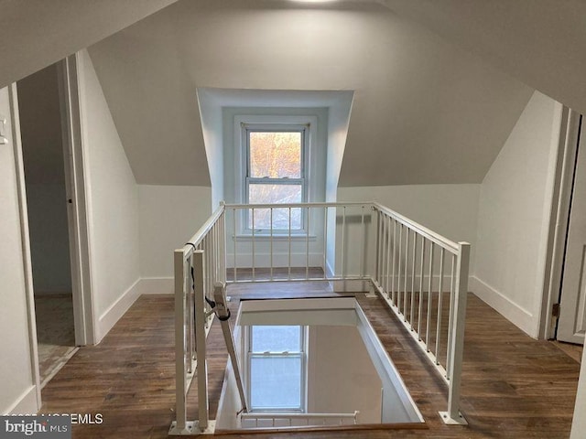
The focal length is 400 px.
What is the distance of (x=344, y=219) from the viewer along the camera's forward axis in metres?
3.49

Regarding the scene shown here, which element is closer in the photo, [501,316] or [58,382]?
[58,382]

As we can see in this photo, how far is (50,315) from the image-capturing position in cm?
322

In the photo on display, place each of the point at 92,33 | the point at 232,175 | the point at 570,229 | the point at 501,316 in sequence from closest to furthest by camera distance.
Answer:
the point at 92,33 → the point at 570,229 → the point at 501,316 → the point at 232,175

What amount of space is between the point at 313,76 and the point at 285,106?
1.30m

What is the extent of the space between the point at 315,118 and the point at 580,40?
3160 mm

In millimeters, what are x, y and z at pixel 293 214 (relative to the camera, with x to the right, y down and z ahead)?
(5, -56, 4441)

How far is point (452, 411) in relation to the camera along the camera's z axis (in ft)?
6.18

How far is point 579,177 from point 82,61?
3.23 m

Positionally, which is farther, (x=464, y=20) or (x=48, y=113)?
(x=48, y=113)

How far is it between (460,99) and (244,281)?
2.29m

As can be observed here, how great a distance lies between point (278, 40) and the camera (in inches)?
101

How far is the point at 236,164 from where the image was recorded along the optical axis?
4.28 meters

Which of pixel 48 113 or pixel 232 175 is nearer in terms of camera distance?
pixel 48 113

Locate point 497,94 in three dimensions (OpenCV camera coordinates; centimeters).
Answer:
(150, -91, 292)

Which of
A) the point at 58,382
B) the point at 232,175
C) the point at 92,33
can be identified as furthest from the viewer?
the point at 232,175

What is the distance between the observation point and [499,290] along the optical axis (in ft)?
10.8

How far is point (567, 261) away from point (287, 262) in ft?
8.58

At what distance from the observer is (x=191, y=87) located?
2.82m

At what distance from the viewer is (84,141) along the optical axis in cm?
250

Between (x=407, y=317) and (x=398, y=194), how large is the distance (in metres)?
1.14

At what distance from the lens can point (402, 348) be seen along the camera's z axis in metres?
2.55

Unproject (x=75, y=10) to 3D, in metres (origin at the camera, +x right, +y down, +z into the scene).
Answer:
(-0.66, -0.63, 1.21)
